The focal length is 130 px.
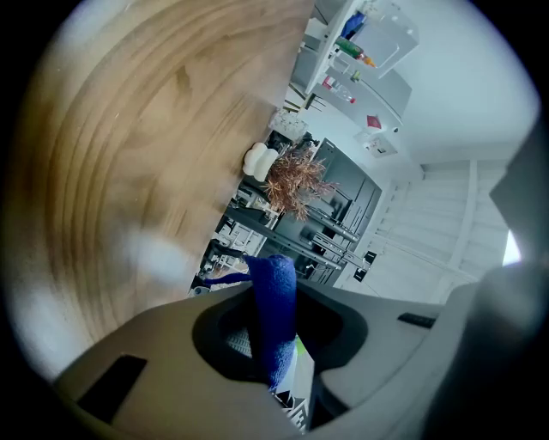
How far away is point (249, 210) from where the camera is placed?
2.134m

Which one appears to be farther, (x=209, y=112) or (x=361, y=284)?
(x=361, y=284)

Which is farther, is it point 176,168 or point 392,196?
point 392,196

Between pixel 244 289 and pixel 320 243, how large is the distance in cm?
76.2

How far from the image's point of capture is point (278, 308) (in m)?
0.072

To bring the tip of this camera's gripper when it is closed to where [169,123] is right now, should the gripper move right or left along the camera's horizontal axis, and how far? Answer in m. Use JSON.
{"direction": "left", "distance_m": 0.100}

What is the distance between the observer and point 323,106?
147.1cm

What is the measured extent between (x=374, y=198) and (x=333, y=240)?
580 mm

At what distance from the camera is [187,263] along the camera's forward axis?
1.064ft

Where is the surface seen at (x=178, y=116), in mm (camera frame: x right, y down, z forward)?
(-87, -93, 82)

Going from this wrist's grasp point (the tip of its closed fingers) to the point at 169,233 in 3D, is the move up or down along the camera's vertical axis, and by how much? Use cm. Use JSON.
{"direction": "up", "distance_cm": 3.0}

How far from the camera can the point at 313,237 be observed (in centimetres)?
76.2

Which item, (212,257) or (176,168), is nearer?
(176,168)

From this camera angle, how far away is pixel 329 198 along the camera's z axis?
2.747 ft

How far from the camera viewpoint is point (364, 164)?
80.99 inches

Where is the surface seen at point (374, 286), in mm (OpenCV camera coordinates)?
(1592, 1093, 1633)

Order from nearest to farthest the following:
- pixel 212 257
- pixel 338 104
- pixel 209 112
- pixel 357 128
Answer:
1. pixel 209 112
2. pixel 338 104
3. pixel 357 128
4. pixel 212 257

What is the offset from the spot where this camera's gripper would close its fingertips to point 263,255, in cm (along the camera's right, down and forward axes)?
(-8.1, 18.2, 69.0)

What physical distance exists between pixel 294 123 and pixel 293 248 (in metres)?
0.587

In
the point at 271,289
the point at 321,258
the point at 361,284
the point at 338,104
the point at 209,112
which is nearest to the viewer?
the point at 271,289

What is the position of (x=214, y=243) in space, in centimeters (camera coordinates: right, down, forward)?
(-118.2, 48.4, 233.6)

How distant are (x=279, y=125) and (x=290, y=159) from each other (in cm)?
12.3

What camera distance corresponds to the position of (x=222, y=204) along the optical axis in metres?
0.398

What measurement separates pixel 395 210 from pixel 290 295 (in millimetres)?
2880

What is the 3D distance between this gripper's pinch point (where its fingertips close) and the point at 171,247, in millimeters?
215

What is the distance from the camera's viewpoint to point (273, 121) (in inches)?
13.38

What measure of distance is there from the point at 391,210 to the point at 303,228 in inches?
93.47
